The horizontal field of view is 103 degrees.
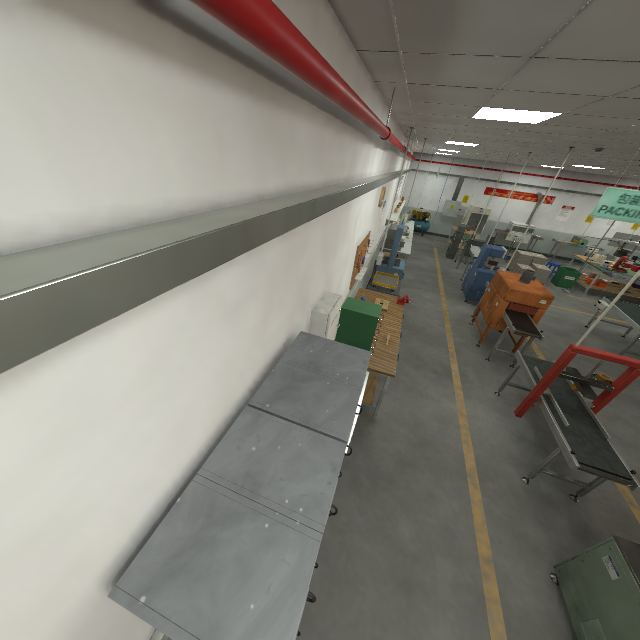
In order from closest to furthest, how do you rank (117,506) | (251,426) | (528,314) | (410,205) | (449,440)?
(117,506)
(251,426)
(449,440)
(528,314)
(410,205)

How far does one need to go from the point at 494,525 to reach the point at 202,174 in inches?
137.01

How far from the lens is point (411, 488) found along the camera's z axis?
2.58 m

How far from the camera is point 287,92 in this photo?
0.84 meters

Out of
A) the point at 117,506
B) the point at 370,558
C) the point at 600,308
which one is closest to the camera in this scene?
the point at 117,506

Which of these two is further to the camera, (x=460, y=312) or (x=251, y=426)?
(x=460, y=312)

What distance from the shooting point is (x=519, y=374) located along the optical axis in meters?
4.28

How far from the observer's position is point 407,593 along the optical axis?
194.9cm

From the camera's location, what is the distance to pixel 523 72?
133.4 cm

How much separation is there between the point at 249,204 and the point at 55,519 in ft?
2.78

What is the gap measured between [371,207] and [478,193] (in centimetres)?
1051.0

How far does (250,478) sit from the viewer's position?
0.85 metres

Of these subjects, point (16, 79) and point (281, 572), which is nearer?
point (16, 79)

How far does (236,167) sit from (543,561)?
3654 mm

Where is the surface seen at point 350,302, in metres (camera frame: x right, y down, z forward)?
(0.331, -0.190, 2.756)

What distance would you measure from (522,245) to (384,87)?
42.103 ft

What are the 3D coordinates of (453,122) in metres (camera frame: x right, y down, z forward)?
(1.575, -2.330, 2.993)

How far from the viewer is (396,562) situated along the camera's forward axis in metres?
2.09

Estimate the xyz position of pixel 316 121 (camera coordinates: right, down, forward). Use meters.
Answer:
(-0.015, -0.868, 1.110)

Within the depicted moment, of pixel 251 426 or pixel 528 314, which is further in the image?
pixel 528 314

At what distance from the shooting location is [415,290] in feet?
21.87

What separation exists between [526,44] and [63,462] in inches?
79.94

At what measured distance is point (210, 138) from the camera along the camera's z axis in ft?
1.96
